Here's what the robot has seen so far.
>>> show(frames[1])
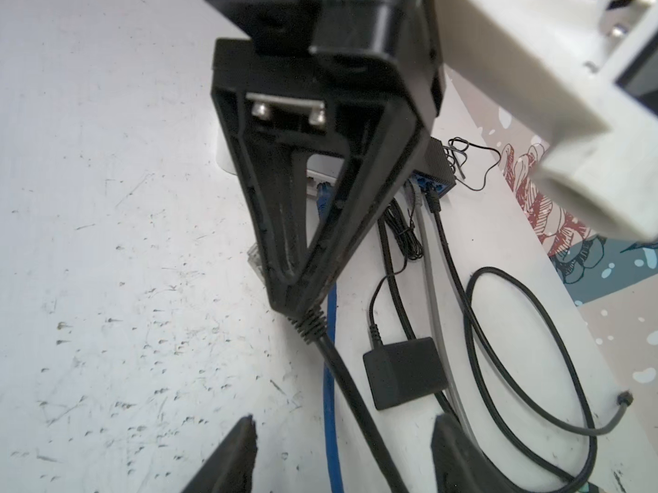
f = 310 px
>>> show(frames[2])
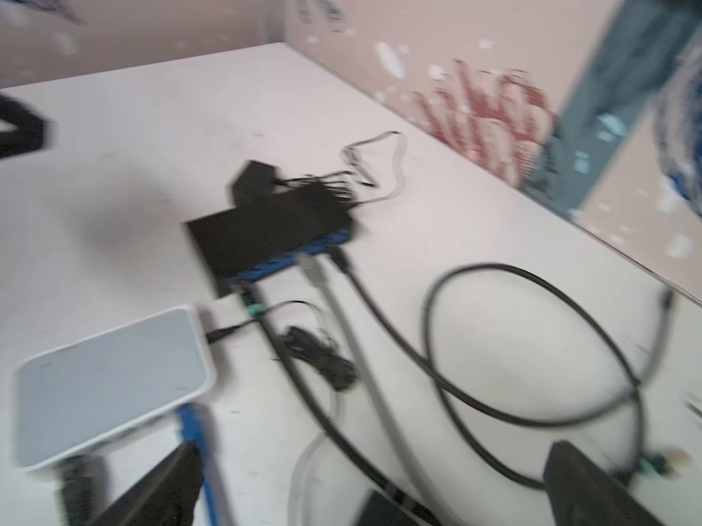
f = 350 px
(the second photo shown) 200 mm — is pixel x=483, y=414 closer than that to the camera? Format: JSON {"value": false}
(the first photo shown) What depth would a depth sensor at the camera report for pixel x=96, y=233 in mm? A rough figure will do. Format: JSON {"value_mm": 169}
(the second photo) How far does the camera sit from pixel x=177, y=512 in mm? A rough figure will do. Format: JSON {"value_mm": 87}
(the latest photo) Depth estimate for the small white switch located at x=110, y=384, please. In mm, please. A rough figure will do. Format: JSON {"value_mm": 231}
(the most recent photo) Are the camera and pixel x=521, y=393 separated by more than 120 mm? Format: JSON {"value": true}
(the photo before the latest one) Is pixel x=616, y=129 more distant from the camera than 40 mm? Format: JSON {"value": true}
